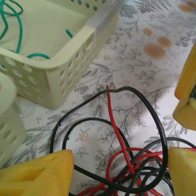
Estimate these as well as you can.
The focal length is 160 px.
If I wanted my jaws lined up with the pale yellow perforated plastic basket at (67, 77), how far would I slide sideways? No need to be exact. 2 inches to the left
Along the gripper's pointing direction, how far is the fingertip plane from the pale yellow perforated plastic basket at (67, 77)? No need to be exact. Approximately 3 inches
